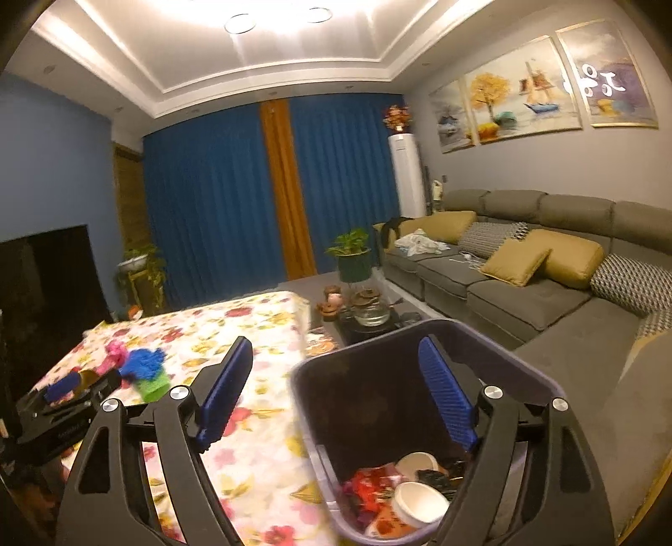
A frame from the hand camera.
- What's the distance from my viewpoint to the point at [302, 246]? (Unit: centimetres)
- about 325.7 centimetres
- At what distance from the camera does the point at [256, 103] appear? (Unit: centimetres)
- about 276.9 centimetres
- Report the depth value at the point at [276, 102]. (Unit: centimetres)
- about 281.3 centimetres
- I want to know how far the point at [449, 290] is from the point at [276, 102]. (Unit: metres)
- about 3.050 metres
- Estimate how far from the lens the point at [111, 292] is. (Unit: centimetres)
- about 168.1 centimetres
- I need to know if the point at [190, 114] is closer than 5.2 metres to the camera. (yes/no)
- yes
